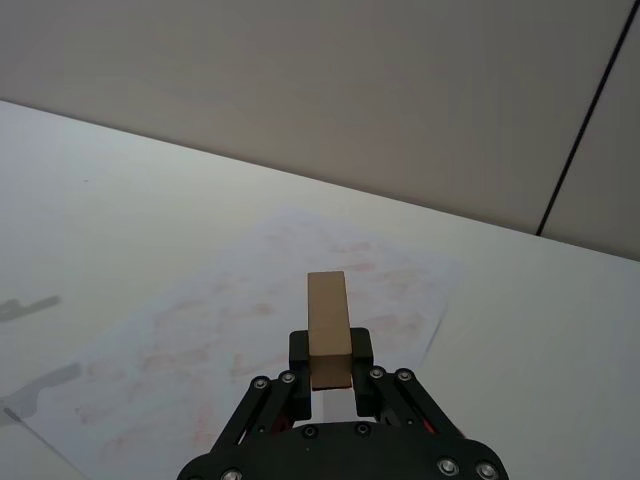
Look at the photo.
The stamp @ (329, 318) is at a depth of 0.177m.
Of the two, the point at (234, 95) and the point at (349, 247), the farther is the point at (234, 95).
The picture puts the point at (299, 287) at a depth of 0.343m.
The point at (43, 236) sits 0.391m from the camera.
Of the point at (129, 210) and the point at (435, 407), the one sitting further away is the point at (129, 210).
